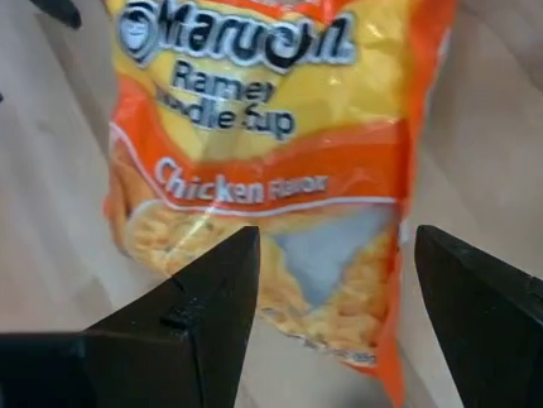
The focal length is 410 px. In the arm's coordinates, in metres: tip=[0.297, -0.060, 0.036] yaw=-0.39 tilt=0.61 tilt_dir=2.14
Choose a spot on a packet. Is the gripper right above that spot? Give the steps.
Packet: at (273, 169)
Spot straight below the gripper: (356, 246)
Gap right in the image ≈ -0.024 m
Gap up in the image ≈ 0.021 m
Image right, in the arm's axes = (cos(yaw), sin(yaw)) = (cos(-0.39), sin(-0.39)) = (0.925, -0.380)
Image up, in the arm's axes = (-sin(yaw), cos(yaw)) = (0.380, 0.925)
Move = gap right × image right + gap up × image up = -0.024 × (0.925, -0.380) + 0.021 × (0.380, 0.925) = (-0.014, 0.029) m
Goal = tip + move = (0.297, -0.060) + (-0.014, 0.029) = (0.283, -0.031) m
Distance to move = √((-0.014)² + 0.029²) = 0.032 m
Lined up (within 0.02 m)? 0.032 ≥ 0.02, so no
